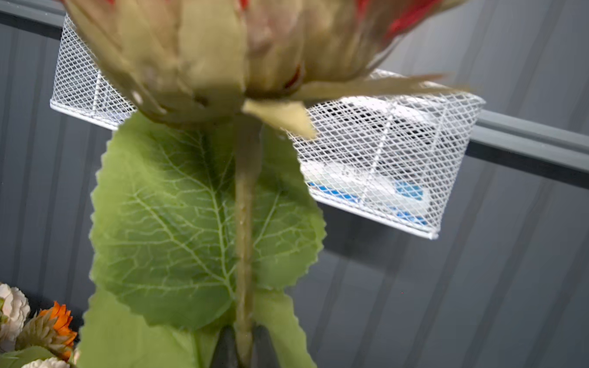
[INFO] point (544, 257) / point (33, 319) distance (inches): 25.4
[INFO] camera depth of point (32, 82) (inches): 15.5
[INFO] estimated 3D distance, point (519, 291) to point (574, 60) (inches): 9.2
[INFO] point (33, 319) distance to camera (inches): 14.4
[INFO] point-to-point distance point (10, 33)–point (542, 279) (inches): 30.7
